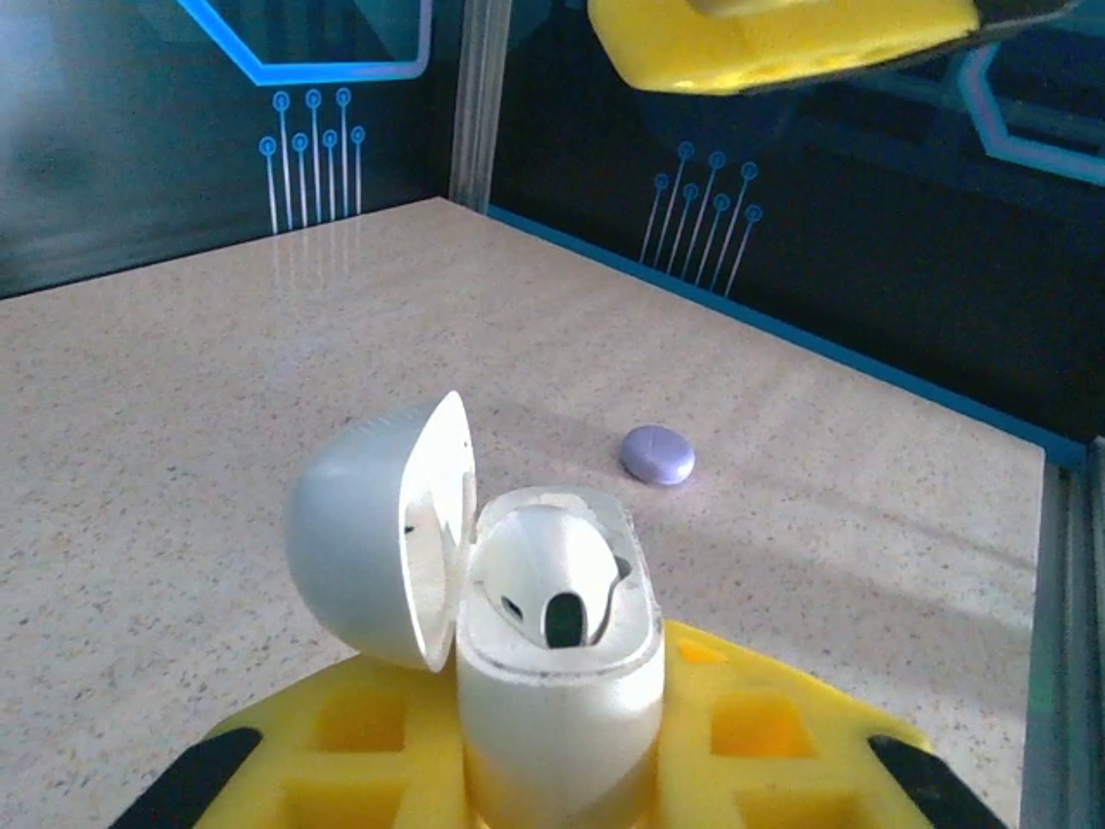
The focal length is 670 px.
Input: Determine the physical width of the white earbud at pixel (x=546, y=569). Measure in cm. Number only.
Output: 1.5
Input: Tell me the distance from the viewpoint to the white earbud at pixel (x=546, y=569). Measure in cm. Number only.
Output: 6.2
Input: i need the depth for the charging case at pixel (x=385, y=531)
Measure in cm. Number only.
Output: 5.9
